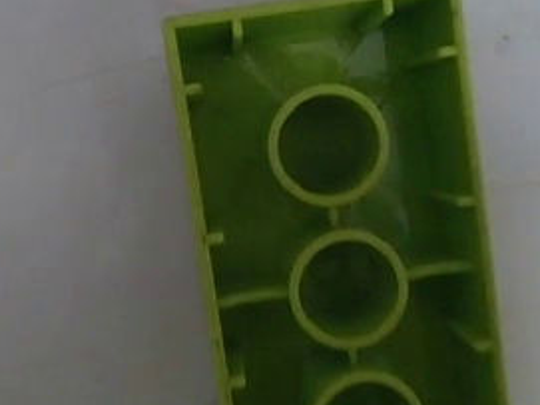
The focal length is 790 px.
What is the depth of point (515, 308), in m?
0.11
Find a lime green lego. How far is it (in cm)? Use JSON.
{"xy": [327, 122], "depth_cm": 9.6}
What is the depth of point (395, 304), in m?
0.08
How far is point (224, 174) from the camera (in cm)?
10.3
